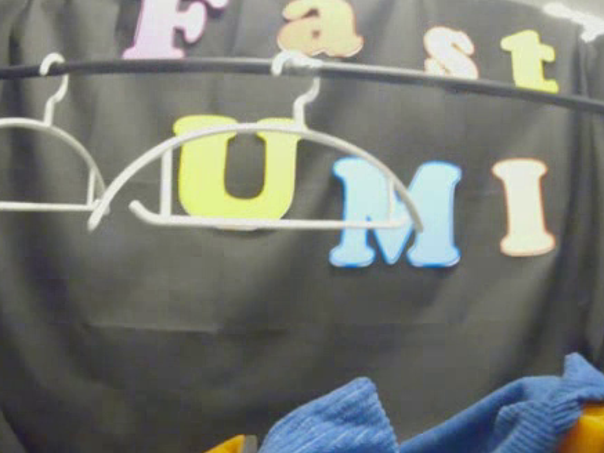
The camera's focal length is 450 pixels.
In this image, the depth of the clothes rail located at column 206, row 66 is roughly 0.432 m.
In this image, the depth of pixel column 234, row 294 is roughly 0.966 m.
In this image, the depth of pixel column 318, row 187 is roughly 1.039 m.
